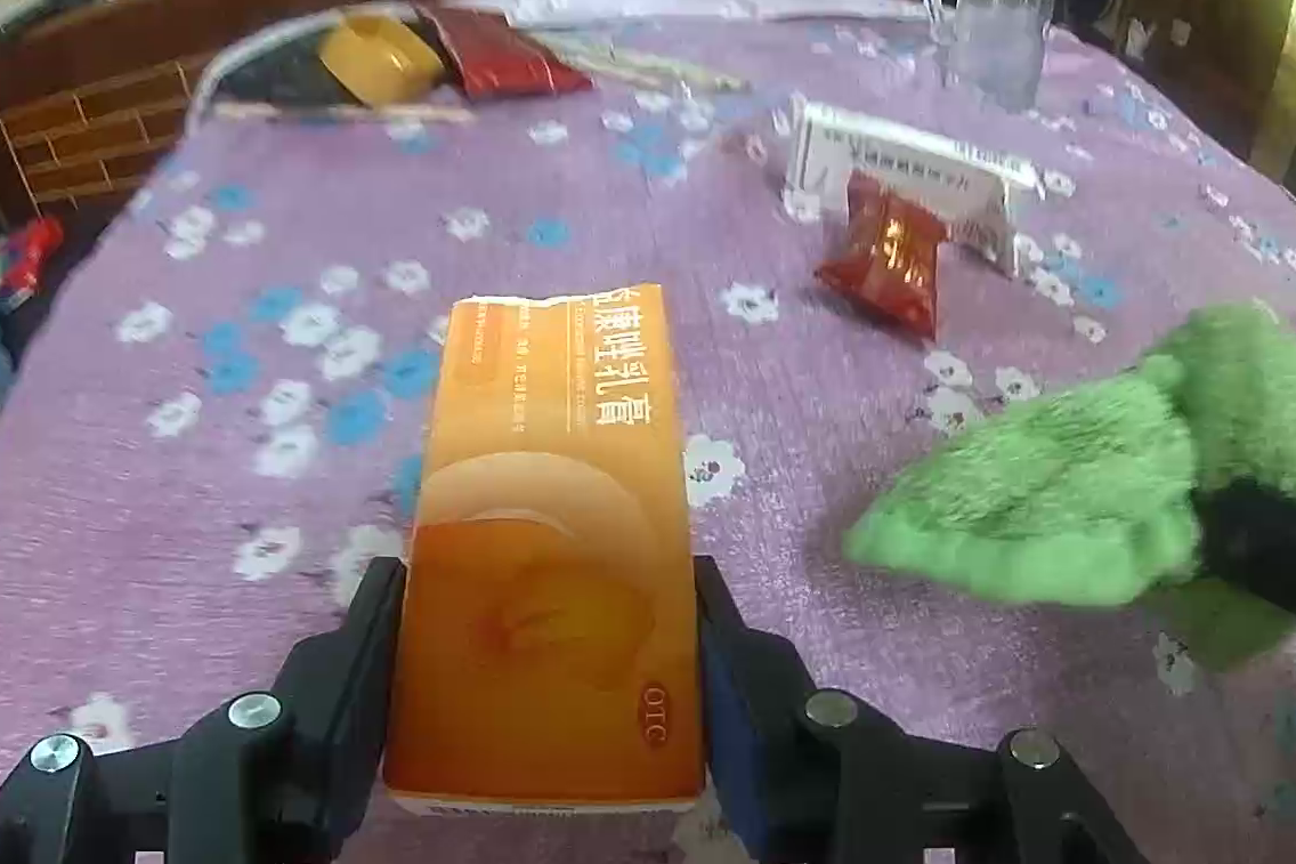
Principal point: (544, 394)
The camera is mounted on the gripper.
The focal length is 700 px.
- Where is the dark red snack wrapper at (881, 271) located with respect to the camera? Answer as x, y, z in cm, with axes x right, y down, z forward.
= [12.1, -4.3, 22.8]
